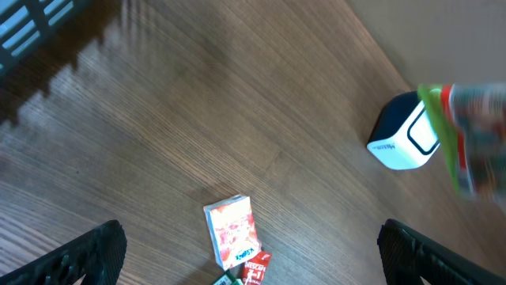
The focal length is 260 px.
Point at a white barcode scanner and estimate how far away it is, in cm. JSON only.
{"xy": [403, 143], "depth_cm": 39.4}
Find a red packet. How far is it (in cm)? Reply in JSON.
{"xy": [255, 266], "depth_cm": 33.3}
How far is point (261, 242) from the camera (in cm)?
34.5
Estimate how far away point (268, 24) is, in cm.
36.2
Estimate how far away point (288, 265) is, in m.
0.36
